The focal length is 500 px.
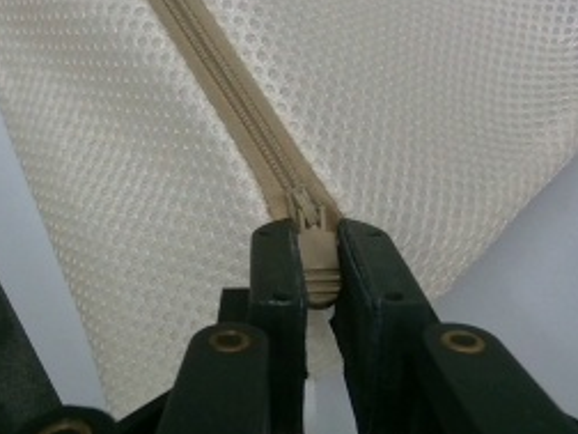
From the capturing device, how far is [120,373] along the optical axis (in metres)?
0.123

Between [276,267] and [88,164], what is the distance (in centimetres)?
6.8

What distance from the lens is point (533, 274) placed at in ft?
0.531

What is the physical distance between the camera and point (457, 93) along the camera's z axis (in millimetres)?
155

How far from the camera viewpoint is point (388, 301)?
0.241ft

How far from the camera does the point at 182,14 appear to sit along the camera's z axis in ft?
0.370

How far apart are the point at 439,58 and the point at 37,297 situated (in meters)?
0.146

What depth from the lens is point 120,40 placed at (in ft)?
0.374

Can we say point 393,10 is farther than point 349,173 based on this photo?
Yes

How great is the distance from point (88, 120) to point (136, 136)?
0.018 meters

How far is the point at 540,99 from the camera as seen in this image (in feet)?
0.539

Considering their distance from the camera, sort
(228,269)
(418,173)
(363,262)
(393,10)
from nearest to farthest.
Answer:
(363,262), (228,269), (418,173), (393,10)

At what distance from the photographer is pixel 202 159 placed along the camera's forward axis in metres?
0.107

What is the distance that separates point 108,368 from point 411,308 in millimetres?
86

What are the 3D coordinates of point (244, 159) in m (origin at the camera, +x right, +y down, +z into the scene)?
(-0.009, -0.012, 0.103)

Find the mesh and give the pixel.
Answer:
[427, 81]

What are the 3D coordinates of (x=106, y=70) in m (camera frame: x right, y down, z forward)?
(-0.044, -0.035, 0.119)

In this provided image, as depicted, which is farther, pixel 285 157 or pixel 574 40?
pixel 574 40
